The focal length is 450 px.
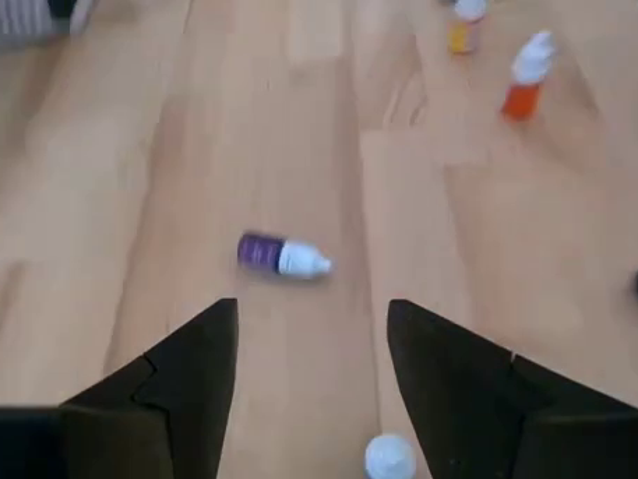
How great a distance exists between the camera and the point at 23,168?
0.317 m

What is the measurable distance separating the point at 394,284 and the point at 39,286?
0.211 meters

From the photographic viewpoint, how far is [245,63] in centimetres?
35.4

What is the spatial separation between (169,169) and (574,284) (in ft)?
0.814

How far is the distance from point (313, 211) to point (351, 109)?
0.088 m

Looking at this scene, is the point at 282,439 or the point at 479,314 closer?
the point at 282,439

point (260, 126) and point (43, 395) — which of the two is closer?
point (43, 395)

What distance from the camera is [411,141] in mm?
296

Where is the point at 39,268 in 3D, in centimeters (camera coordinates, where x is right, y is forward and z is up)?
(-17.6, 26.8, -1.8)

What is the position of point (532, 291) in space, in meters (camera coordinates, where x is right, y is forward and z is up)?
(0.106, 0.237, -0.026)

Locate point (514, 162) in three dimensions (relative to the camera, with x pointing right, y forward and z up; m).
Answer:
(0.115, 0.280, 0.045)

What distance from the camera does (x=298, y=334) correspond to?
23.4 centimetres

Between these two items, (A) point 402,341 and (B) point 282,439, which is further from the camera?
(B) point 282,439

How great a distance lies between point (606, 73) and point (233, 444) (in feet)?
1.055

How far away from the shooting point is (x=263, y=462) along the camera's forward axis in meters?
0.203

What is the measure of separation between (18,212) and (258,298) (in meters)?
0.188

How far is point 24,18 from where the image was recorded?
1.218ft

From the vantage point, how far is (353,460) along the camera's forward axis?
20.1cm

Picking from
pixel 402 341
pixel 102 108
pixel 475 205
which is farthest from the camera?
pixel 102 108

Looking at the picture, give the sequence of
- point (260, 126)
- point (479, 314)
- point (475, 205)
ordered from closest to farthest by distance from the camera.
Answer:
point (479, 314)
point (475, 205)
point (260, 126)

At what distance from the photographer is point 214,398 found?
8.1cm

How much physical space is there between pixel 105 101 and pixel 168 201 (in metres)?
0.127

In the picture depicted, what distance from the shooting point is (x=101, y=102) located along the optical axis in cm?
34.7
